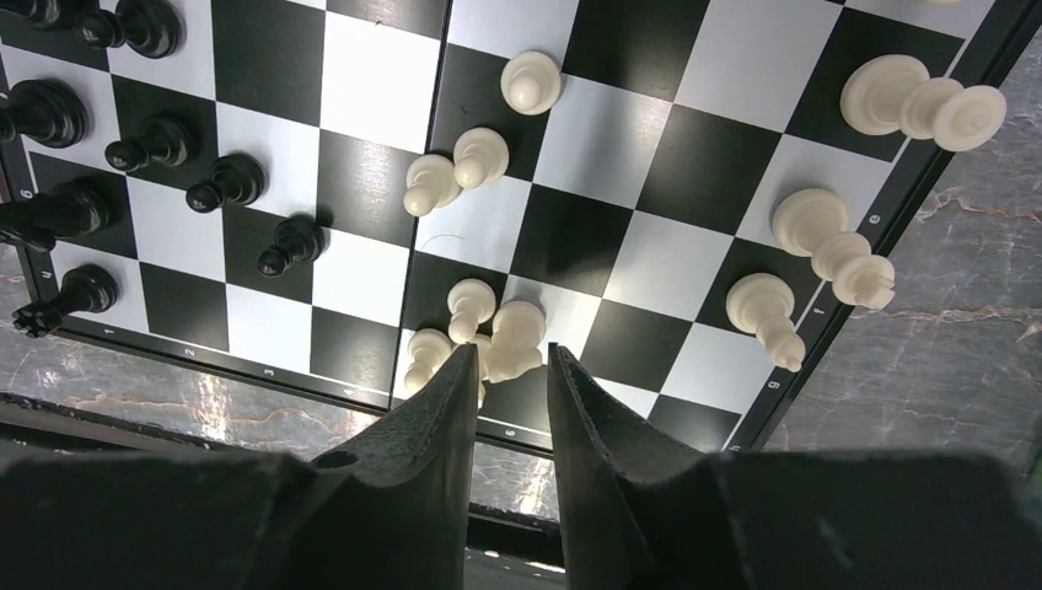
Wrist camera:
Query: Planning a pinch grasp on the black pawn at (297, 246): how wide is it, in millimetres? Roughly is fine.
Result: I'd put it at 14 millimeters.
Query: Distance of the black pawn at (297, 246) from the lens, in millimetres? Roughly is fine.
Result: About 164 millimeters.
